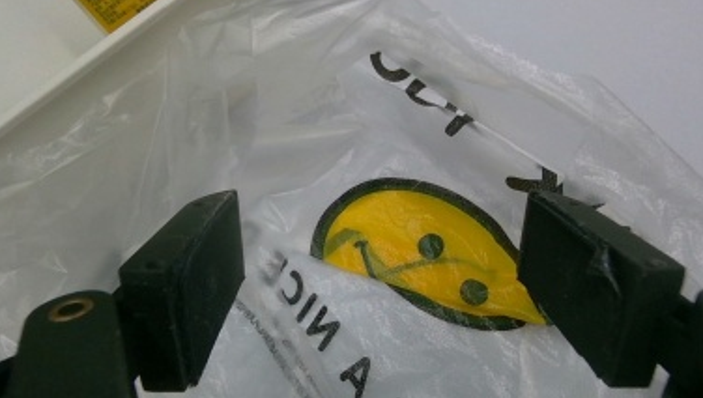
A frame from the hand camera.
depth to the surface at x=664, y=10: 21cm
the surface at x=292, y=294 camera depth: 19cm
depth reading for the surface at x=483, y=122: 18cm
